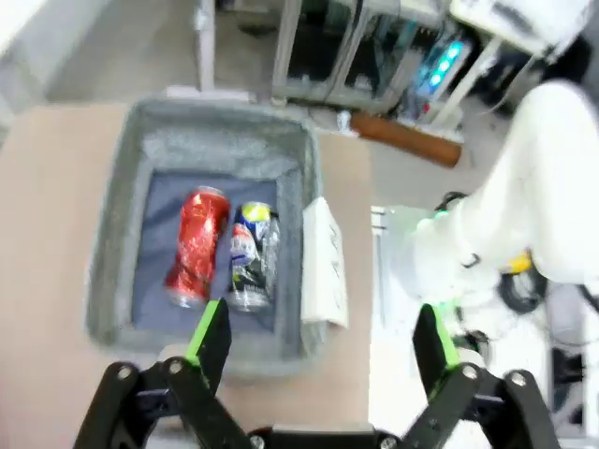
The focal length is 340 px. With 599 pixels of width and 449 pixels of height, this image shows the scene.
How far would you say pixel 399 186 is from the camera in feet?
5.228

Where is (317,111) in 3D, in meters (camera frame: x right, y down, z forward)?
(0.096, -0.616, 1.702)

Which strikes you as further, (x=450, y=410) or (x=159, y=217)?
(x=159, y=217)

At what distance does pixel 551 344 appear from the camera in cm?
60.1

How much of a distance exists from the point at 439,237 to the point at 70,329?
1.718 ft

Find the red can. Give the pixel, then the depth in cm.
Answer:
(197, 245), 35.0 cm

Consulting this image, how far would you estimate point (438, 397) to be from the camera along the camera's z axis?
0.086 metres

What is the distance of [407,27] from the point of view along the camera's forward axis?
1228 mm

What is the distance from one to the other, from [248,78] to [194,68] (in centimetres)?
30.7

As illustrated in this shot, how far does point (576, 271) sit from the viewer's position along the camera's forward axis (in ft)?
0.816

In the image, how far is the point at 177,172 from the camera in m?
0.424

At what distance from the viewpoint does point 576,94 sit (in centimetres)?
26.8

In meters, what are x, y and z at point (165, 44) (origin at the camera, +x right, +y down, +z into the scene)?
(-0.794, -1.096, 1.694)

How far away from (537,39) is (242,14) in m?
1.775

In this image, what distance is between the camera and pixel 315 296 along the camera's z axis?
1.064ft

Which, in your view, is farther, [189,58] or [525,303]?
[189,58]

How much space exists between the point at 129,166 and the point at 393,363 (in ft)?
1.645

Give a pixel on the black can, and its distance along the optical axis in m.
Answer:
(254, 255), 0.365 m

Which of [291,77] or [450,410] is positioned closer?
[450,410]
